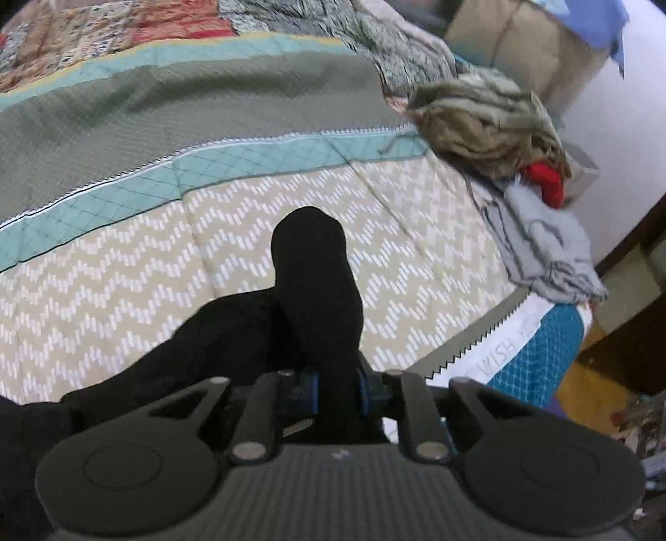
Input: Estimate the true distance between the quilt located at column 207, row 266 and the tan crumpled garment located at column 487, row 124. (in m) Return JSON.
Output: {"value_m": 0.471}
Input: camera to the tan crumpled garment located at column 487, row 124 distance pls
(in m) Return JSON.
Output: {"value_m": 0.424}
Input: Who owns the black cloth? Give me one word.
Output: Unknown
Input: How much distance separates the camera from the quilt located at column 207, row 266 (m)? Return JSON.
Output: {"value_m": 0.274}
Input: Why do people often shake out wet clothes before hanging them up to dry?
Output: Shaking them out loosens creases, so they dry smoother and need less ironing.
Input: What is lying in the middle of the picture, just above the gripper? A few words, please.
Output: A piece of black fabric
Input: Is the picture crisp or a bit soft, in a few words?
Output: A bit soft and grainy
